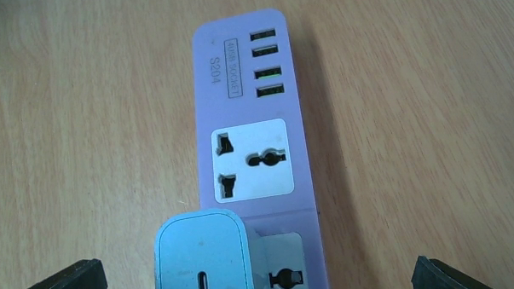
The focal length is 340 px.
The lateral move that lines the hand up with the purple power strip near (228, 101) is 1.4 cm left.
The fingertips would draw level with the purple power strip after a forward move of 8.1 cm.
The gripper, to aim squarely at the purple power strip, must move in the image up.
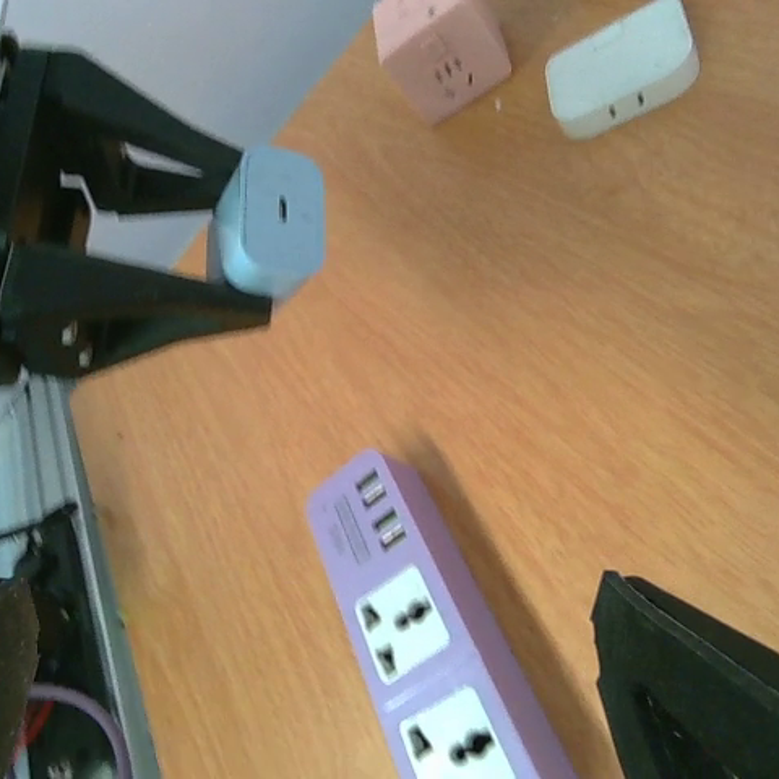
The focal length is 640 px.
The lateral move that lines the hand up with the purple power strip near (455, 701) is 5.0 cm right.
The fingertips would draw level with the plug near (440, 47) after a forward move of 33.6 cm.
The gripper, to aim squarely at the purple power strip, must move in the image down.
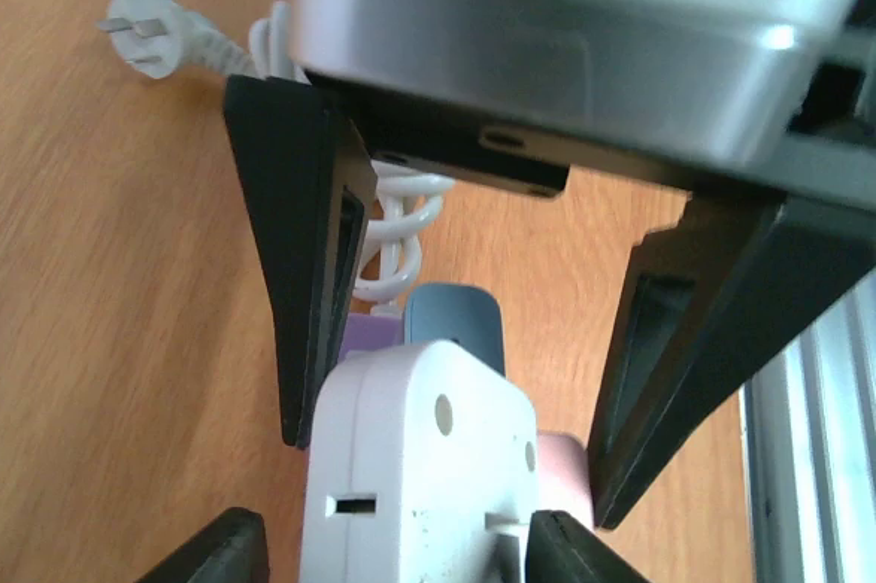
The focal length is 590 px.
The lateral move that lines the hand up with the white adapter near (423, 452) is 0.4 cm right.
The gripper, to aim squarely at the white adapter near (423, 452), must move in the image up.
